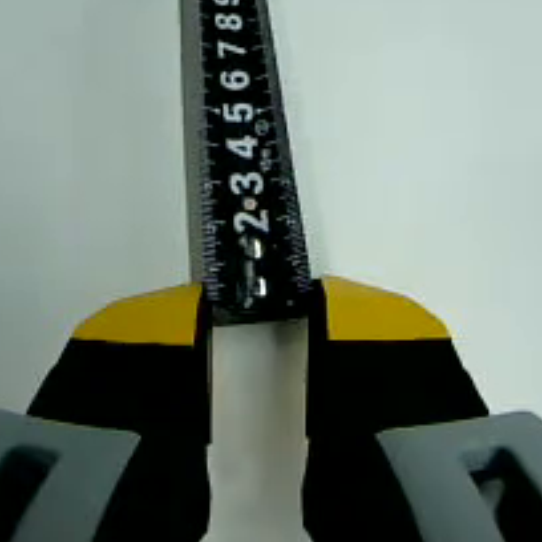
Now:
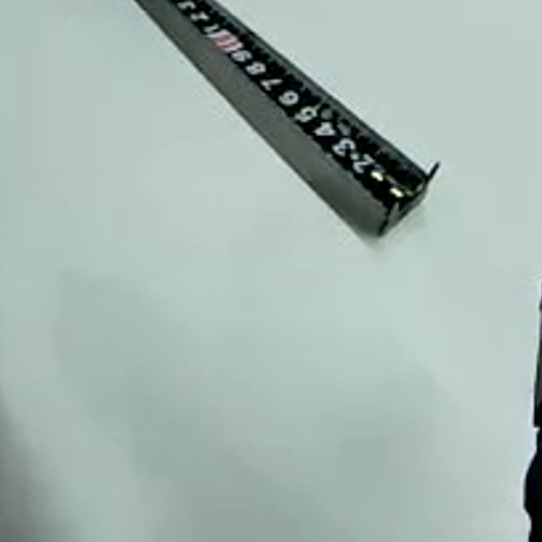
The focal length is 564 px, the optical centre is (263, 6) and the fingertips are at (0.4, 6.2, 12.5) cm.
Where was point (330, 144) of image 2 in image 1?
[231, 171]
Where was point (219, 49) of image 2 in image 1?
out of view
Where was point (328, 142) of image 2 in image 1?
[231, 165]
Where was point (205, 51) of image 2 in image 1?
out of view
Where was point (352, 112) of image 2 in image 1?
[288, 144]
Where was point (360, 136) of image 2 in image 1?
[275, 181]
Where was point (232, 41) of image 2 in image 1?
out of view
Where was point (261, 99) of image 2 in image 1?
[200, 63]
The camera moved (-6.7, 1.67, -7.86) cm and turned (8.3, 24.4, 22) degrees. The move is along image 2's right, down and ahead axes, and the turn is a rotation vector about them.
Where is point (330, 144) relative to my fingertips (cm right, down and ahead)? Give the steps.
Same point in image 1: (231, 171)
Lens distortion: small
Corrected for the turn = (231, 171) rotated by (-8.3, -24.4, -22) degrees = (62, 336)
Parallax in x = 62 − 330 = -268 px
Pixels from centre = 62 − 263 = -201 px
Depth = (focal length × move right − pixels from centre × move ahead) ÷ parallax = (564 × (-6.7) − (-201) × (-7.86)) ÷ (-268) = (-3778.8 − 1579.86) ÷ (-268) = -5358.66 ÷ (-268) = 20.0 cm
Right of the camera ≈ 2.5 cm
Down from the camera ≈ 5.0 cm
From the fingertips = (right, down, depth) − fingertips = (2.5, 5.0, 20.0) − (0.4, 6.2, 12.5) = (2.1, -1.2, 7.5) cm
Would closing now pinch that exact spot? no
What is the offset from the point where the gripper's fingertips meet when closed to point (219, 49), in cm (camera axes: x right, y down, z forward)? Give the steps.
Same point in image 1: out of view, so can't triangulate
Estimated depth ≈ 23.2 cm
Right of the camera = (x − centre x) × depth ÷ focal length = (219 − 263) × 23.2 ÷ 564 = -1.8 cm
Down from the camera = (y − centre y) × depth ÷ focal length = (49 − 6) × 23.2 ÷ 564 = 1.8 cm
From the fingertips = (right, down, depth) − fingertips = (-1.8, 1.8, 23.2) − (0.4, 6.2, 12.5) = (-2.2, -4.4, 10.7) cm
Would closing now pinch that exact spot? no
